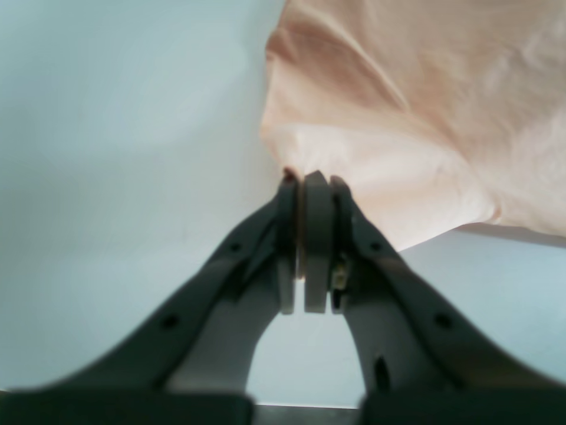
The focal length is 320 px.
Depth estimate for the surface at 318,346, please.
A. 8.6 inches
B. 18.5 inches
A. 8.6 inches
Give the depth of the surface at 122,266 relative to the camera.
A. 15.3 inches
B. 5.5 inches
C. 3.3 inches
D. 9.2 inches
D. 9.2 inches
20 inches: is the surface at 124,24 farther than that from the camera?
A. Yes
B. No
B. No
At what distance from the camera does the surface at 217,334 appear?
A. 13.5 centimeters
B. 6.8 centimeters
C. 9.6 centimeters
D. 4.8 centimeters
B. 6.8 centimeters
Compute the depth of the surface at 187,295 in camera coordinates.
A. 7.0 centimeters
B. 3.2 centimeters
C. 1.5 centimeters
A. 7.0 centimeters
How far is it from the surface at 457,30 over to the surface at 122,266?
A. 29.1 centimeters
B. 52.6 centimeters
A. 29.1 centimeters
